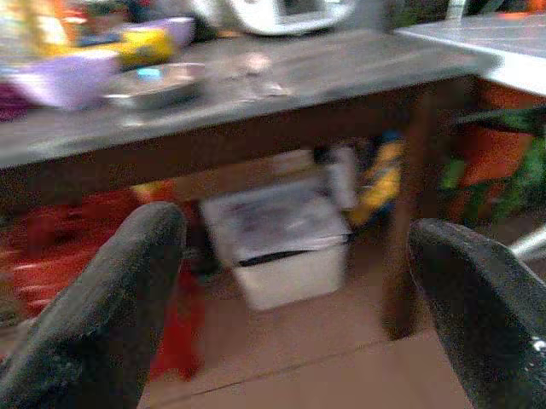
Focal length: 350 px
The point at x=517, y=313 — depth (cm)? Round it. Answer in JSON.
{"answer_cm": 6}

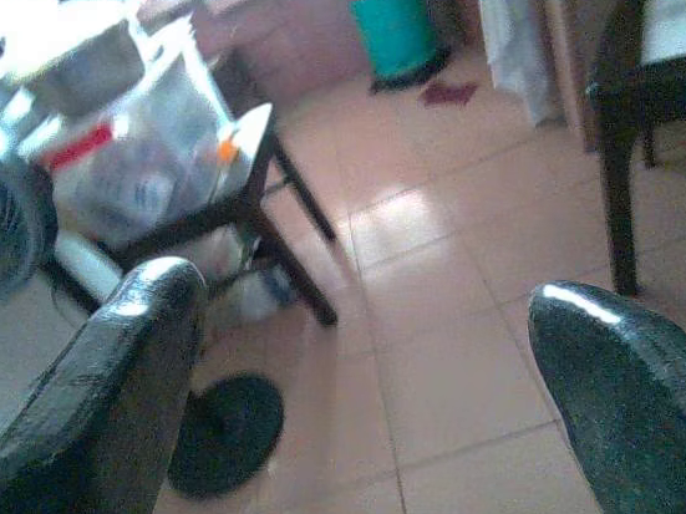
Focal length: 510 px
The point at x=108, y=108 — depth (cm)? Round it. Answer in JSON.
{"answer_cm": 87}

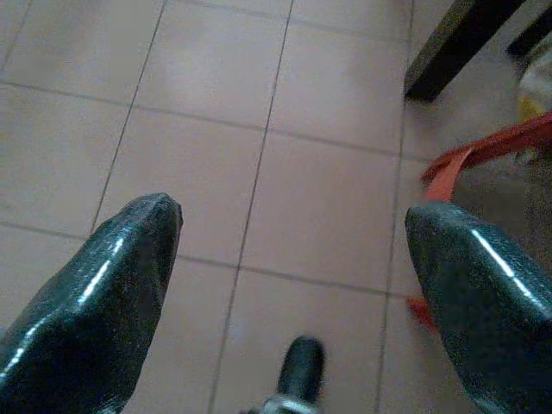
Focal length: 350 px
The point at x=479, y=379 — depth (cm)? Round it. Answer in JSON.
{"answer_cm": 7}

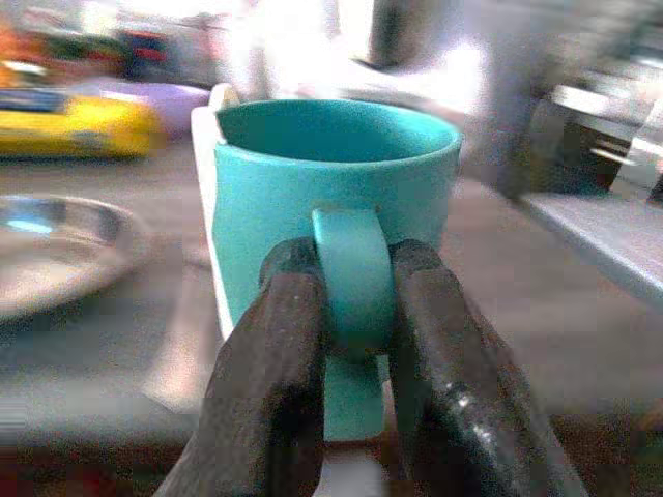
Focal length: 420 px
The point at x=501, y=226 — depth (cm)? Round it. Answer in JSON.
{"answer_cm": 46}

